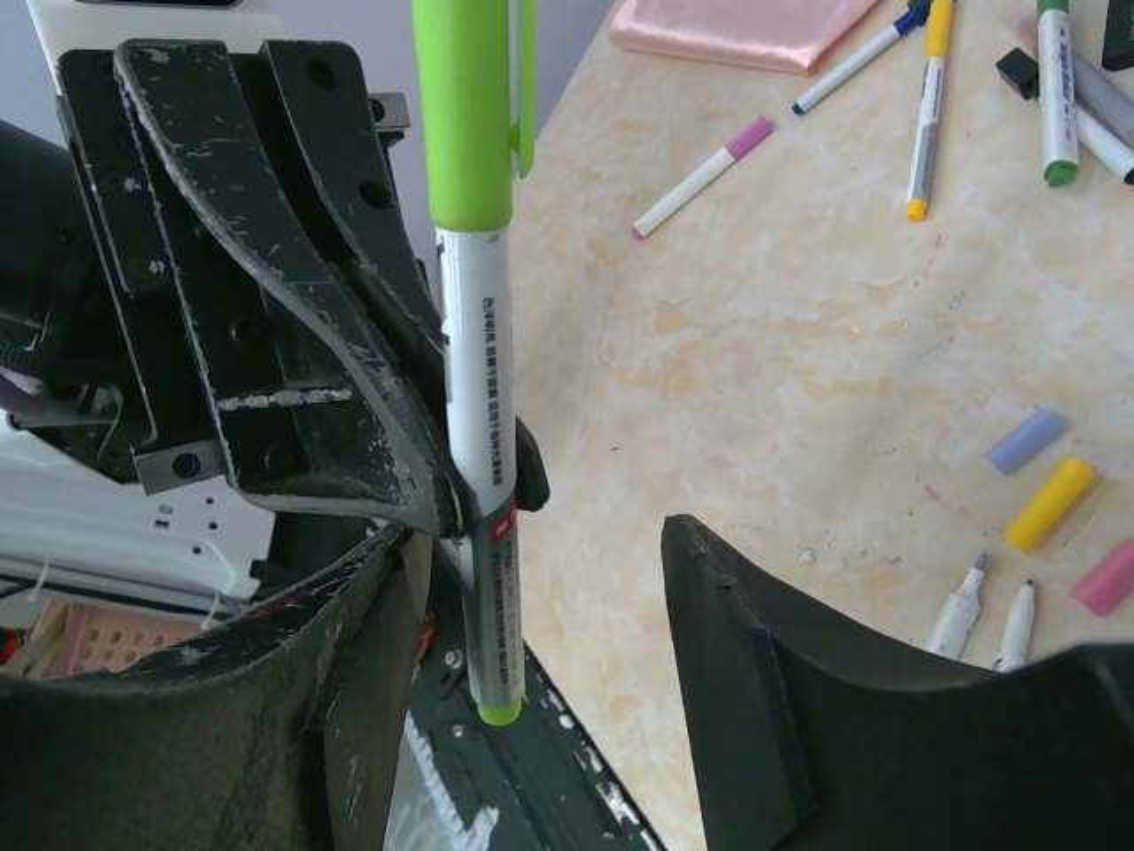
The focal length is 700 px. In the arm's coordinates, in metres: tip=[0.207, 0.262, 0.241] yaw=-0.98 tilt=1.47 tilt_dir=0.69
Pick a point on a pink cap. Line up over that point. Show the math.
Pink cap: at (757, 132)
Going straight down, the gripper lands at: (549, 525)
Error right in the picture ≈ -0.014 m (as if seen from straight overhead; perspective puts the point's pixel right of the landing spot)
Error up in the picture ≈ 0.361 m
Picture right, in the arm's axes = (cos(yaw), sin(yaw)) = (cos(-0.98), sin(-0.98)) = (0.557, -0.830)
Picture up, in the arm's axes = (-sin(yaw), cos(yaw)) = (0.830, 0.557)
Move = error right × picture right + error up × picture up = -0.014 × (0.557, -0.830) + 0.361 × (0.830, 0.557) = (0.292, 0.213) m
Target = tip + move = (0.207, 0.262) + (0.292, 0.213) = (0.499, 0.475) m
Length of the move = √(0.292² + 0.213²) = 0.361 m
Already lined up (within 0.02 m)? 0.361 ≥ 0.02, so no
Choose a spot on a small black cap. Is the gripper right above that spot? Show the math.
Small black cap: at (1017, 70)
Going straight down, the gripper lands at: (549, 525)
Error right in the picture ≈ 0.122 m
Error up in the picture ≈ 0.272 m
Picture right, in the arm's axes = (cos(yaw), sin(yaw)) = (cos(-0.98), sin(-0.98)) = (0.557, -0.830)
Picture up, in the arm's axes = (-sin(yaw), cos(yaw)) = (0.830, 0.557)
Move = error right × picture right + error up × picture up = 0.122 × (0.557, -0.830) + 0.272 × (0.830, 0.557) = (0.294, 0.050) m
Target = tip + move = (0.207, 0.262) + (0.294, 0.050) = (0.501, 0.312) m
Length of the move = √(0.294² + 0.050²) = 0.298 m
Lined up (within 0.02 m)? 0.298 ≥ 0.02, so no
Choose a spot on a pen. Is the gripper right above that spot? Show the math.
Pen: at (463, 36)
Going straight down, the gripper lands at: (549, 525)
Error right in the picture ≈ 0.061 m (as if seen from straight overhead; perspective puts the point's pixel left of the landing spot)
Error up in the picture ≈ 0.017 m
Picture right, in the arm's axes = (cos(yaw), sin(yaw)) = (cos(-0.98), sin(-0.98)) = (0.557, -0.830)
Picture up, in the arm's axes = (-sin(yaw), cos(yaw)) = (0.830, 0.557)
Move = error right × picture right + error up × picture up = 0.061 × (0.557, -0.830) + 0.017 × (0.830, 0.557) = (0.048, -0.041) m
Target = tip + move = (0.207, 0.262) + (0.048, -0.041) = (0.255, 0.221) m
Length of the move = √(0.048² + (-0.041)²) = 0.063 m
Lined up (within 0.02 m)? 0.063 ≥ 0.02, so no
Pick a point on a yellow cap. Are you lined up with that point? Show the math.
Yellow cap: at (1072, 477)
Going straight down, the gripper lands at: (549, 525)
Error right in the picture ≈ 0.073 m
Error up in the picture ≈ 0.064 m
Picture right, in the arm's axes = (cos(yaw), sin(yaw)) = (cos(-0.98), sin(-0.98)) = (0.557, -0.830)
Picture up, in the arm's axes = (-sin(yaw), cos(yaw)) = (0.830, 0.557)
Move = error right × picture right + error up × picture up = 0.073 × (0.557, -0.830) + 0.064 × (0.830, 0.557) = (0.094, -0.025) m
Target = tip + move = (0.207, 0.262) + (0.094, -0.025) = (0.301, 0.237) m
Length of the move = √(0.094² + (-0.025)²) = 0.097 m
Lined up (within 0.02 m)? 0.097 ≥ 0.02, so no
